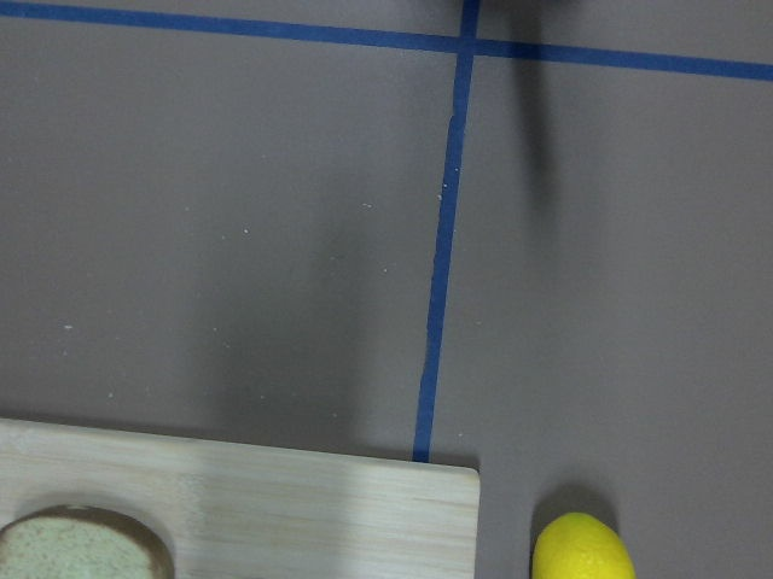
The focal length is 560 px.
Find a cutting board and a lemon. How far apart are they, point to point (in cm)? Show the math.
Cutting board: pixel (239, 512), depth ≈ 33.1 cm
Lemon: pixel (575, 548), depth ≈ 29.6 cm
Gap across the image ≈ 18.7 cm
Depth gap = 33.1 - 29.6 = 3.5 cm
Total distance = √(gap across the image² + depth gap²) = √(18.7² + 3.5²) = 19.0 cm
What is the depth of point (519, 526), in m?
0.333
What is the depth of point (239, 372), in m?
0.349
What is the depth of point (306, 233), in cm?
34.8
